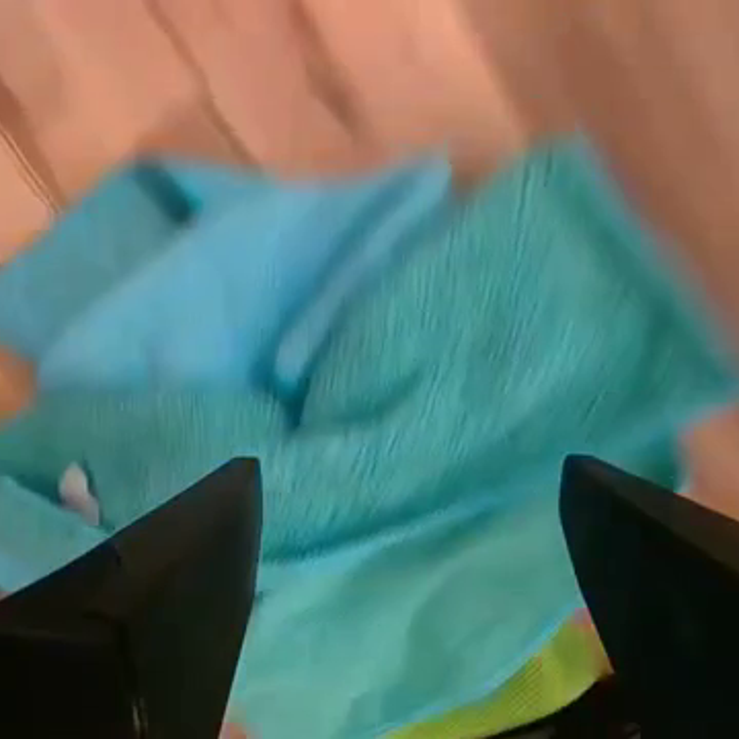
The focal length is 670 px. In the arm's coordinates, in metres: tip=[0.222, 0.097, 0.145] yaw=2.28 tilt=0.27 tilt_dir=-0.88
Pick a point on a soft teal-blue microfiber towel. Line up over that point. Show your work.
Soft teal-blue microfiber towel: pixel (520, 349)
Going straight down, the gripper lands at: (481, 323)
Error right in the image: about 0.012 m
Error up in the image: about -0.008 m
Image right, in the arm's axes = (cos(yaw), sin(yaw)) = (cos(2.28), sin(2.28)) = (-0.651, 0.759)
Image up, in the arm's axes = (-sin(yaw), cos(yaw)) = (-0.759, -0.651)
Move = error right * image right + error up * image up = 0.012 * (-0.651, 0.759) + (-0.008) * (-0.759, -0.651) = (-0.002, 0.014) m
Goal = tip + move = (0.222, 0.097) + (-0.002, 0.014) = (0.220, 0.111) m
Length of the move = sqrt((-0.002)^2 + 0.014^2) = 0.014 m
Already lined up (within 0.02 m)? 0.014 < 0.02, so yes
